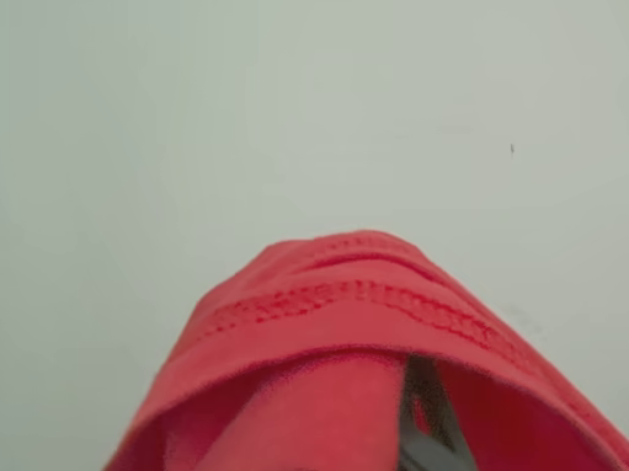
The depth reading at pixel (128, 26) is 24.2 in.
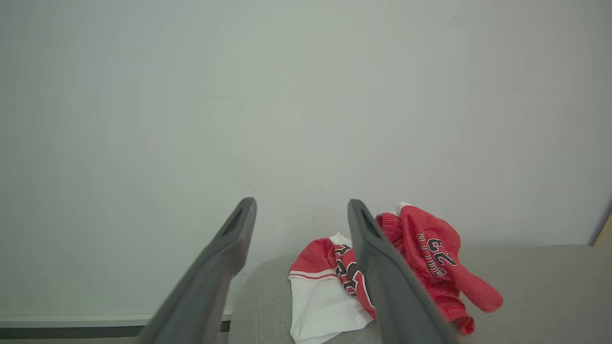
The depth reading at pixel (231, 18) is 15.9 in.
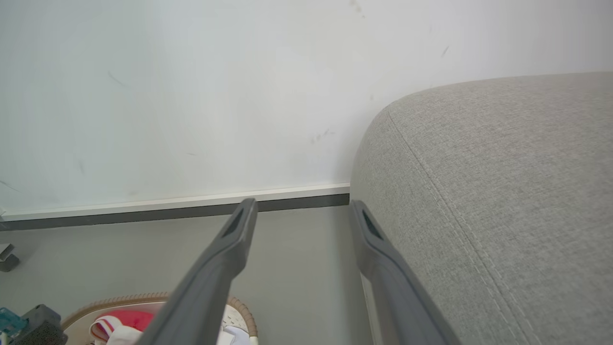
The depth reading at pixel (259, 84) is 16.6 in.
